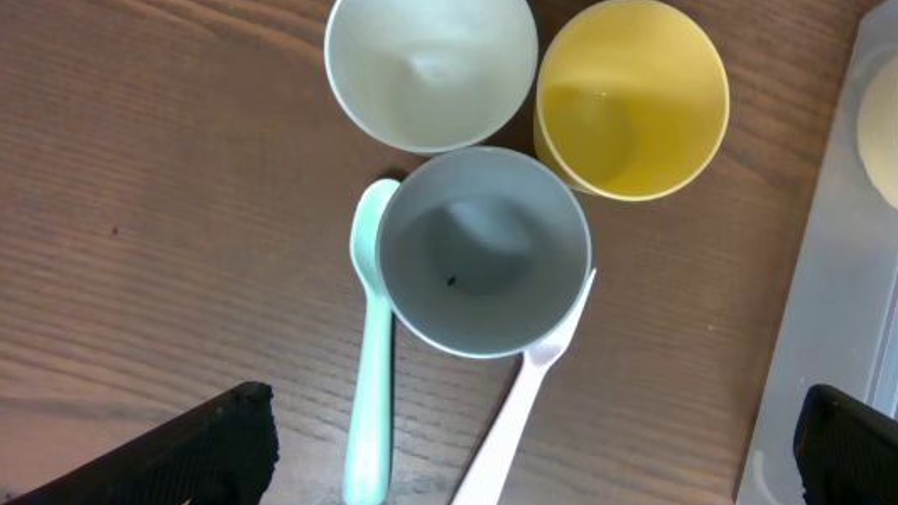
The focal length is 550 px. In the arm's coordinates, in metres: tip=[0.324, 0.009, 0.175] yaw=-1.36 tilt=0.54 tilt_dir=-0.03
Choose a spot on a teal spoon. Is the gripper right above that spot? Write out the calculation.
Teal spoon: at (365, 482)
Going straight down, the gripper lands at: (482, 323)
Error right in the picture ≈ -0.052 m
Error up in the picture ≈ -0.083 m
Picture right, in the arm's axes = (cos(yaw), sin(yaw)) = (cos(-1.36), sin(-1.36)) = (0.209, -0.978)
Picture up, in the arm's axes = (-sin(yaw), cos(yaw)) = (0.978, 0.209)
Move = error right × picture right + error up × picture up = -0.052 × (0.209, -0.978) + (-0.083) × (0.978, 0.209) = (-0.092, 0.034) m
Target = tip + move = (0.324, 0.009) + (-0.092, 0.034) = (0.232, 0.043) m
Length of the move = √((-0.092)² + 0.034²) = 0.098 m
Lined up (within 0.02 m)? 0.098 ≥ 0.02, so no
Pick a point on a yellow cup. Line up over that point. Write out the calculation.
Yellow cup: at (632, 86)
Going straight down, the gripper lands at: (482, 323)
Error right in the picture ≈ 0.076 m
Error up in the picture ≈ 0.113 m
Picture right, in the arm's axes = (cos(yaw), sin(yaw)) = (cos(-1.36), sin(-1.36)) = (0.209, -0.978)
Picture up, in the arm's axes = (-sin(yaw), cos(yaw)) = (0.978, 0.209)
Move = error right × picture right + error up × picture up = 0.076 × (0.209, -0.978) + 0.113 × (0.978, 0.209) = (0.126, -0.051) m
Target = tip + move = (0.324, 0.009) + (0.126, -0.051) = (0.450, -0.042) m
Length of the move = √(0.126² + (-0.051)²) = 0.136 m
Lined up before the move (within 0.02 m)? 0.136 ≥ 0.02, so no
